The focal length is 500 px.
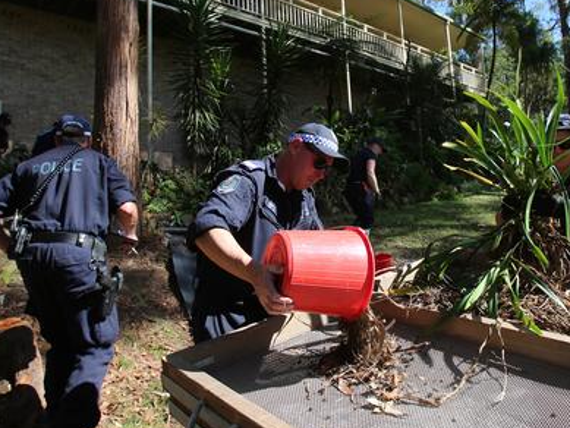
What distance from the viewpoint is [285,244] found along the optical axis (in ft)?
4.78

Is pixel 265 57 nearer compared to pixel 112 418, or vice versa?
pixel 112 418

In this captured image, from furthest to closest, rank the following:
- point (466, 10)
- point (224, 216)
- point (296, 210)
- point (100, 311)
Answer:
point (466, 10) → point (100, 311) → point (296, 210) → point (224, 216)

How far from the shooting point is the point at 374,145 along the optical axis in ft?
24.5

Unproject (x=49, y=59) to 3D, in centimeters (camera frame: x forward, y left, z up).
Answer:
(1153, 507, 337)

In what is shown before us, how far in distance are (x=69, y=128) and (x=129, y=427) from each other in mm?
1914

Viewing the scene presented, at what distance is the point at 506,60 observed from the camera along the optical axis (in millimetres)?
33023

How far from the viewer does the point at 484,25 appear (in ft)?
61.7

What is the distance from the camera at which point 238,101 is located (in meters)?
11.7

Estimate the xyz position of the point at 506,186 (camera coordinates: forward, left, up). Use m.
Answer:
(2.06, -0.95, 0.12)

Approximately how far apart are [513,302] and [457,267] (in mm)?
499

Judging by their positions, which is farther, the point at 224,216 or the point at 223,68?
the point at 223,68

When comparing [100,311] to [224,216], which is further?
[100,311]

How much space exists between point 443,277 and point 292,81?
14.3m

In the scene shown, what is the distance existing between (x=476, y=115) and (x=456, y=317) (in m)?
15.0

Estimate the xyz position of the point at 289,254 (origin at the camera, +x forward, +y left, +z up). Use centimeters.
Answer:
(142, -2, -11)

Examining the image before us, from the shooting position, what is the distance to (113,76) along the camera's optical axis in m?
5.93

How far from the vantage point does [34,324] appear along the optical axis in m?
3.91

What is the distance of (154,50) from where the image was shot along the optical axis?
13.0m

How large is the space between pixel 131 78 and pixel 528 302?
5381 mm

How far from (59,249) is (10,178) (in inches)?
23.1

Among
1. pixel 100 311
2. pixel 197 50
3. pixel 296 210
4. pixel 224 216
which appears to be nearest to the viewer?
pixel 224 216

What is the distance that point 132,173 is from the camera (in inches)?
236
